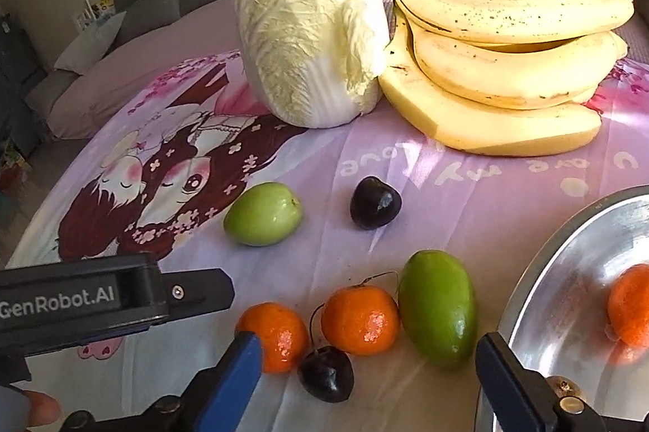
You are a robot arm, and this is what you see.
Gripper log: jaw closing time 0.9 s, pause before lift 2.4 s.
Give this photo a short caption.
Gripper over fruit on a printed tablecloth
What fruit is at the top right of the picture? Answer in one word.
Bananas
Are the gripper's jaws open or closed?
Open
In this picture, how far from the camera is the rounder green fruit seen at x=261, y=214?
8 in
Give me the width of the dark plum seen at x=374, y=202, please.
1 in
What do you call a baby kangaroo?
A joey
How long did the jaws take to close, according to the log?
The jaws took 0.9 s to close.
